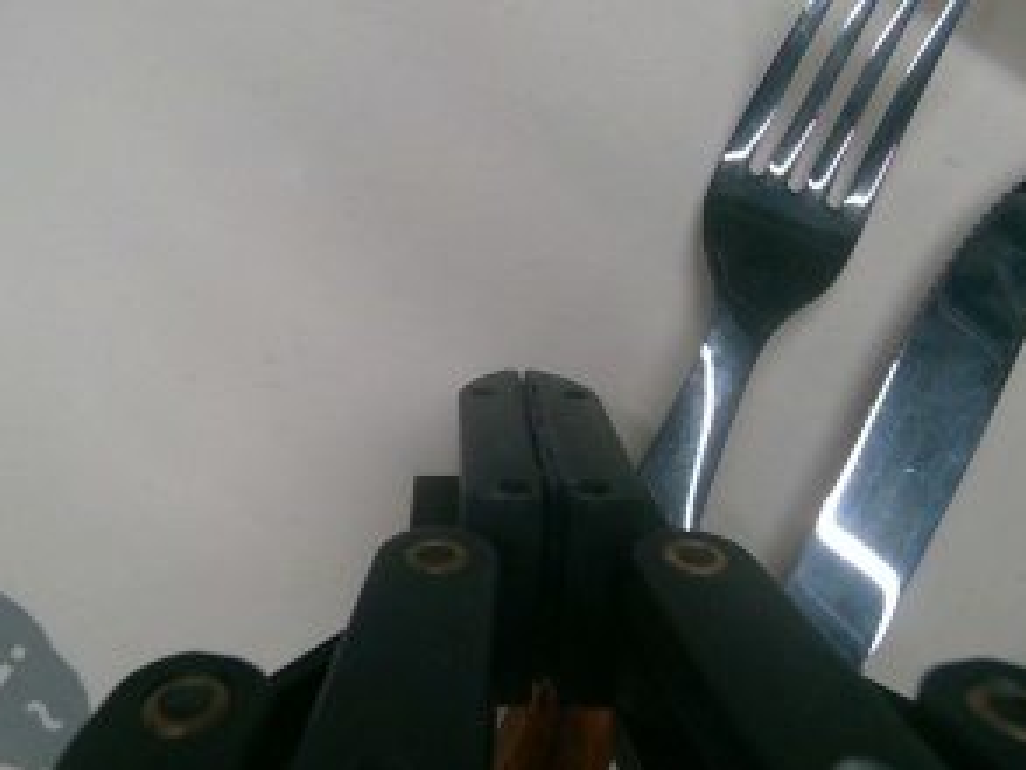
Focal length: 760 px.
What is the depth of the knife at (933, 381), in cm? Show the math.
Actual size ≈ 1.5 cm
Edges: (892, 361), (993, 410)
Size in the image = √((993 - 892)² + (410 - 361)²) = 112 px
Depth = focal length · actual size / size in the image = 760 · 1.5 / 112 = 10.2 cm
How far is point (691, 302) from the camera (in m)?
0.115
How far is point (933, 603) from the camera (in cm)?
10.5
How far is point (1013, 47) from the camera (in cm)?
11.7
